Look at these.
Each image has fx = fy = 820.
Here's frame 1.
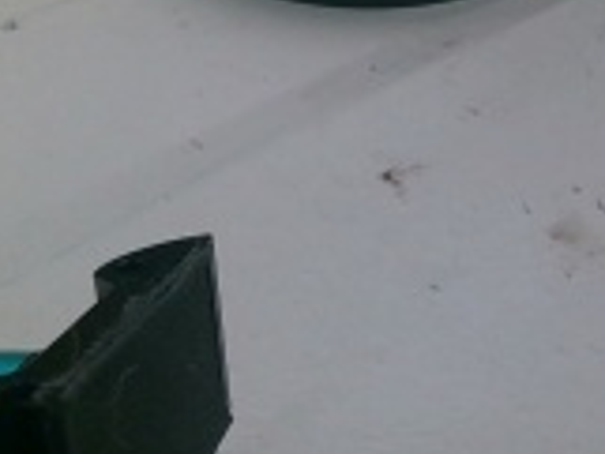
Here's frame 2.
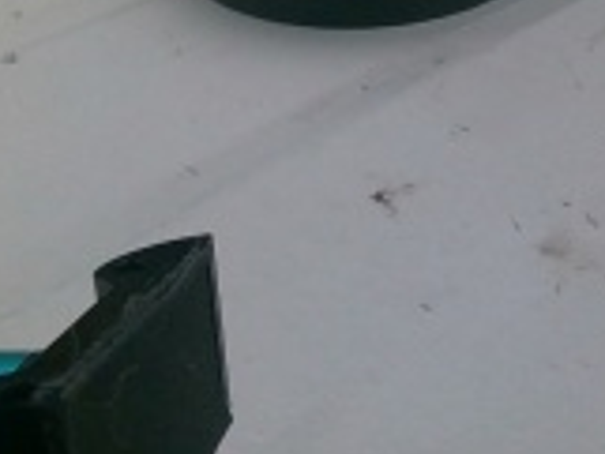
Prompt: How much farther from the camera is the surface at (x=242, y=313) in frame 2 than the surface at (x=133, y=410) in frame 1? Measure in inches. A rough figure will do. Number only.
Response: 5

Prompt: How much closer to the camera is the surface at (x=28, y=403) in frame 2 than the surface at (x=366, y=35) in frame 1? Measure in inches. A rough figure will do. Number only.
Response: 9

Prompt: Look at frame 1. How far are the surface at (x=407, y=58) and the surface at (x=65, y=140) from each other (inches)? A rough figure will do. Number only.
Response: 4

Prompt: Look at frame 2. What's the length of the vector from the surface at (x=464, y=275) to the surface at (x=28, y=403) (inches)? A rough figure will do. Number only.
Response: 6

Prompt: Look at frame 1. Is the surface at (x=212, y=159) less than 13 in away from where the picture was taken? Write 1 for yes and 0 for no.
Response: 1

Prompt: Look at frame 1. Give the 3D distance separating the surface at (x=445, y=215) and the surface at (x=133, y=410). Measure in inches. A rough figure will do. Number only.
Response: 6

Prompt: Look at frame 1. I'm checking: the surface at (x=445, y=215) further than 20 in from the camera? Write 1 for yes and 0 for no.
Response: 0

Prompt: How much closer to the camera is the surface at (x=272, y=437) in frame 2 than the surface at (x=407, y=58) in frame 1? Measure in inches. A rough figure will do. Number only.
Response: 4

